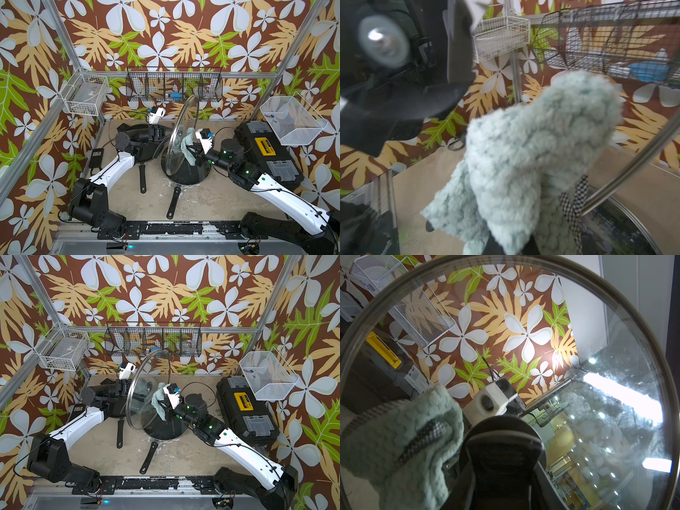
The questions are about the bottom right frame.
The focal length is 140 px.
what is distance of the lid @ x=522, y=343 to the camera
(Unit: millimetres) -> Depth: 727 mm.
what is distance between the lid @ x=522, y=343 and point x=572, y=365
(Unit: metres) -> I'd say 0.355 m.
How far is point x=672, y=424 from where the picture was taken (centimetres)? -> The depth is 12.8 cm.
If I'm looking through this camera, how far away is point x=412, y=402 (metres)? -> Estimated at 0.110 m.
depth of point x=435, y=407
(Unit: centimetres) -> Roughly 11.2 cm.
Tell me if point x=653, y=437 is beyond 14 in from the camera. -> no
